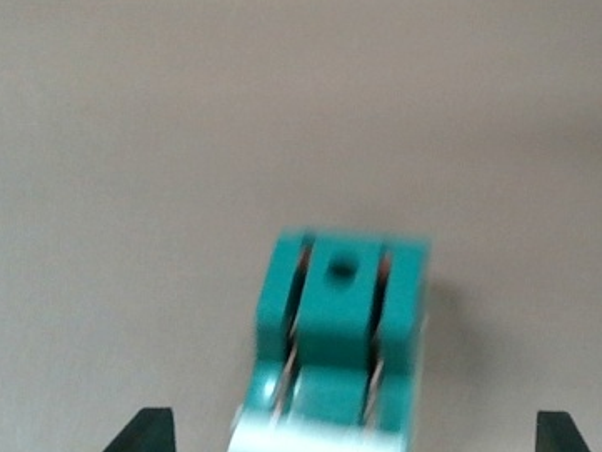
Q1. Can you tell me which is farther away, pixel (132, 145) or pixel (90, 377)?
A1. pixel (132, 145)

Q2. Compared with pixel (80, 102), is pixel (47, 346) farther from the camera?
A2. No.

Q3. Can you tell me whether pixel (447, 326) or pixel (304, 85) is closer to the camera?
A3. pixel (447, 326)

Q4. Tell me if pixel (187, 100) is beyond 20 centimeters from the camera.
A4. Yes.

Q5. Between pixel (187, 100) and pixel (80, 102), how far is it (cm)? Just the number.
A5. 4.8

